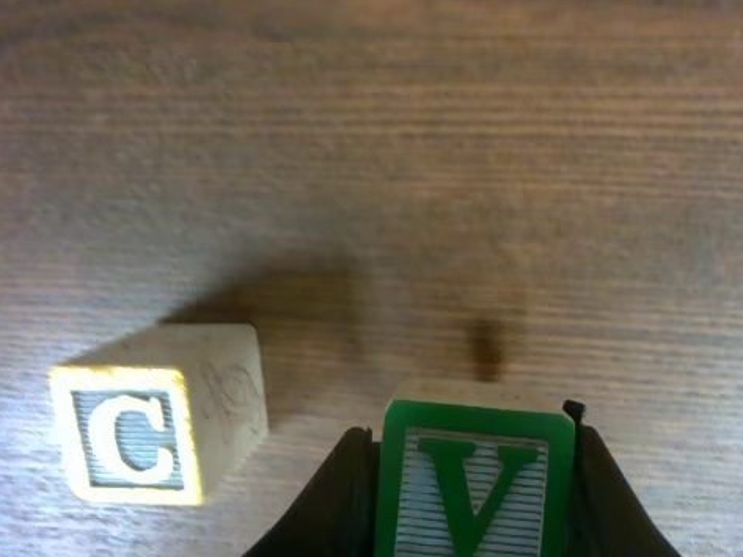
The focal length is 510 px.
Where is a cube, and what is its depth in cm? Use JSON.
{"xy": [159, 402], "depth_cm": 9.9}
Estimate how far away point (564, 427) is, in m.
0.075
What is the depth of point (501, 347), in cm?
12.0
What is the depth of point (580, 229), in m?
0.113
